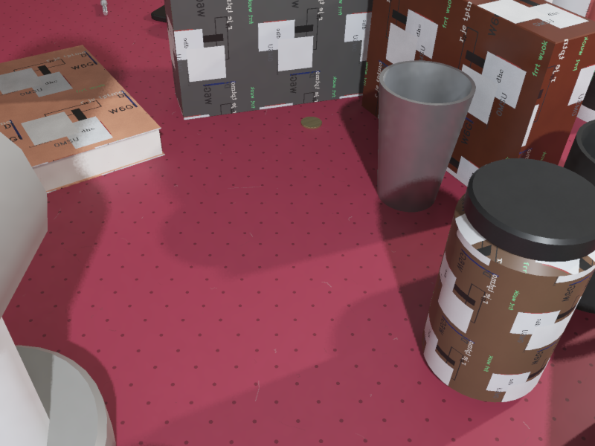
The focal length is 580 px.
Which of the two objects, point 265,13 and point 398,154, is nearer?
point 398,154

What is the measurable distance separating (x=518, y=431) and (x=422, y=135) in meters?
0.22

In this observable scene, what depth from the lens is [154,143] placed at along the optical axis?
0.55 meters

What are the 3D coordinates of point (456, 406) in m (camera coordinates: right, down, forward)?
(0.098, 0.114, 0.361)

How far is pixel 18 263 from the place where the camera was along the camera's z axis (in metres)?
0.24

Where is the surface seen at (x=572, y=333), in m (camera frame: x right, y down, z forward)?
(0.192, 0.077, 0.408)

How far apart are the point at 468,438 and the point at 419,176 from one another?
0.21 meters

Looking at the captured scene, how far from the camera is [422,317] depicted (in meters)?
0.41

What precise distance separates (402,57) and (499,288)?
1.042ft

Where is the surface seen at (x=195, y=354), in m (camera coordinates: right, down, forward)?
(-0.067, 0.087, 0.385)

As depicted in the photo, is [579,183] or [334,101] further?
[334,101]

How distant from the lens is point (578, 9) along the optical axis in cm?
64.9

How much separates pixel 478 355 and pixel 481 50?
0.26m

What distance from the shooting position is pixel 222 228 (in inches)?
18.95

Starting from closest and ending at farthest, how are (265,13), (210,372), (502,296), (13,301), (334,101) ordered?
(502,296) → (210,372) → (13,301) → (265,13) → (334,101)

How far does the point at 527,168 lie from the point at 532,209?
0.04m

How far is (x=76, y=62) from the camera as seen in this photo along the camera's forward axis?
635 mm

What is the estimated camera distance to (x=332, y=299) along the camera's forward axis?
0.42m

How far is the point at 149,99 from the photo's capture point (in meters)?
0.64

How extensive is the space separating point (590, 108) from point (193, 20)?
0.42m

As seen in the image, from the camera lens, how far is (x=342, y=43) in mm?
609

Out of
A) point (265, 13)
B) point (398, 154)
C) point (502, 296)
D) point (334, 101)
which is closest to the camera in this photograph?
point (502, 296)
